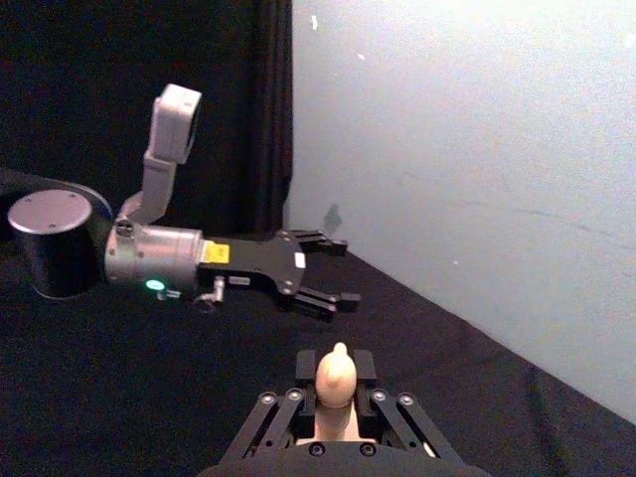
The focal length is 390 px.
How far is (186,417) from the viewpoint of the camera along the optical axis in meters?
0.35

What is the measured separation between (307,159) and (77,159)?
0.49 metres

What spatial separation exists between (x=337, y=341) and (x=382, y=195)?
1.019 ft

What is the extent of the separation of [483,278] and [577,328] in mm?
128

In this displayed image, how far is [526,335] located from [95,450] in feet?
1.56

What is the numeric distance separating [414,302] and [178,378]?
35.8cm

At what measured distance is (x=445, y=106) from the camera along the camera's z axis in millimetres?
559

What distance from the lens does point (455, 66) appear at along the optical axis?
0.54 m

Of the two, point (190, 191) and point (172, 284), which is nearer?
point (172, 284)

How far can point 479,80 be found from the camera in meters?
0.51

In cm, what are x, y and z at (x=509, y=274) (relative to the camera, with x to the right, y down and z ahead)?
(24.7, 4.6, 49.8)

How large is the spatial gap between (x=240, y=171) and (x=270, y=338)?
0.60 metres

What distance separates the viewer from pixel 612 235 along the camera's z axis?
39.3cm

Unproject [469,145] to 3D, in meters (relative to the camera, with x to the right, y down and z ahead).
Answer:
(0.209, -0.127, 0.532)

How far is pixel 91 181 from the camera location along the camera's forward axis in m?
0.84

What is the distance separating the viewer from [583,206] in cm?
41.4

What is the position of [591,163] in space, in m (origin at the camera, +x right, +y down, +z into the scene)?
(0.287, -0.078, 0.404)

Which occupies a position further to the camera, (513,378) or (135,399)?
(513,378)

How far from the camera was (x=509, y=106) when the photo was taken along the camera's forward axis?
47.6 centimetres

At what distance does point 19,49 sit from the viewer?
0.72 m

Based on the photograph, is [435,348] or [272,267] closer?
[272,267]

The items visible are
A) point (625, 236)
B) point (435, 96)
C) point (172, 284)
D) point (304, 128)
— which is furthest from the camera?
point (304, 128)

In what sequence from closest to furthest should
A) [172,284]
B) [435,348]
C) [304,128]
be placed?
[172,284], [435,348], [304,128]
